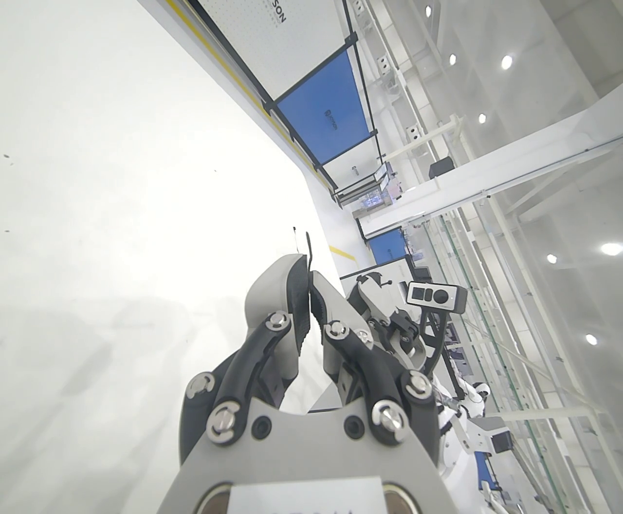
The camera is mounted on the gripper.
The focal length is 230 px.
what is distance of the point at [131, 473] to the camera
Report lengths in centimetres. It's roughly 13.2 centimetres from the lens.
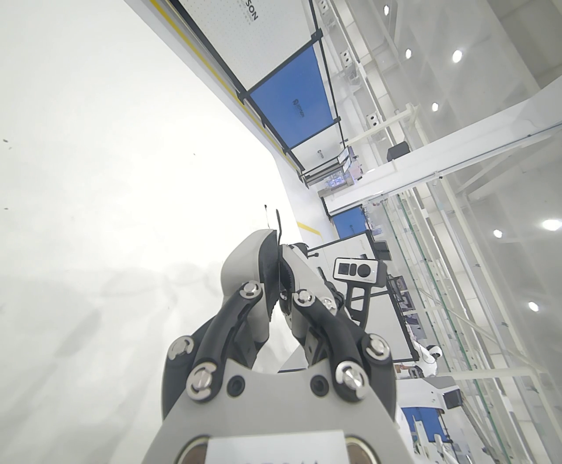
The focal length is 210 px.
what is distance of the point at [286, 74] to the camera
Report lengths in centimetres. It's roughly 212.4 centimetres from the lens.
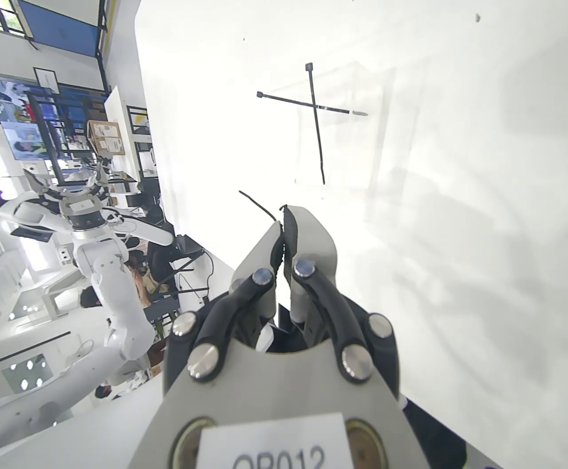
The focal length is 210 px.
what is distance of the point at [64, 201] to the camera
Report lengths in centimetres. It's roughly 44.6 centimetres from the lens.
